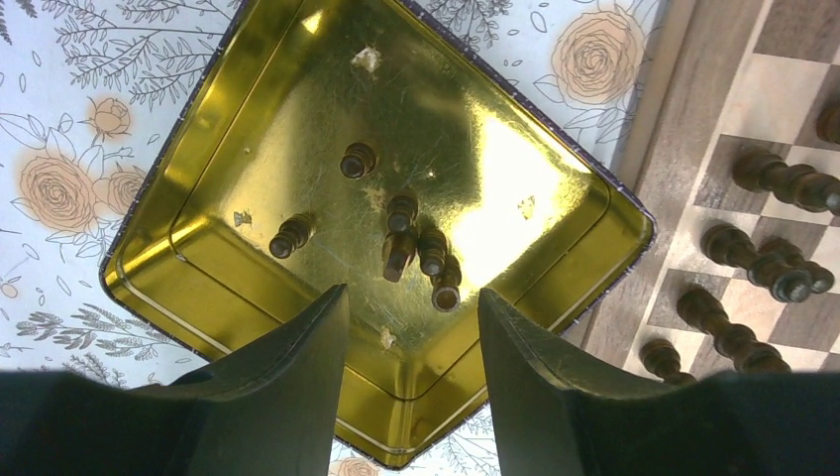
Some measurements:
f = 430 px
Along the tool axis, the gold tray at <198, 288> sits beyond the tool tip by 4.2 centimetres.
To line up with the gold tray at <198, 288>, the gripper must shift left.
